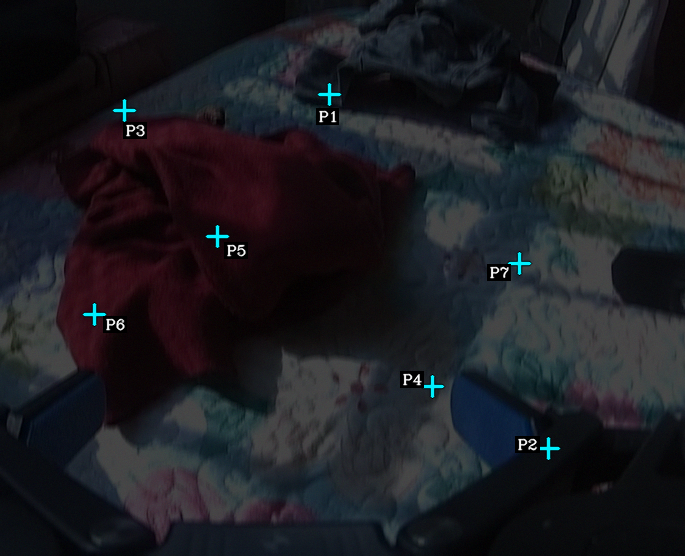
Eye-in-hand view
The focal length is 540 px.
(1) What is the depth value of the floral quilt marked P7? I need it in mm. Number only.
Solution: 483
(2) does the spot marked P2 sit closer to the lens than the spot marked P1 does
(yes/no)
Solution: yes
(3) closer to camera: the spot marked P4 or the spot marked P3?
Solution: spot marked P4
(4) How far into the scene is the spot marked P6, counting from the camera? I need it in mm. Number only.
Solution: 356
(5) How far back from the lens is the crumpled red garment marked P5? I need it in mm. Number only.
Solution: 360
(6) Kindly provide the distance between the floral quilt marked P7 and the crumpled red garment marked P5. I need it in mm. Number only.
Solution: 276
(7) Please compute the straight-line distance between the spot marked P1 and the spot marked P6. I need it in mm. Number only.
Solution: 421
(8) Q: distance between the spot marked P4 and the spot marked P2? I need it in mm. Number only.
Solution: 300
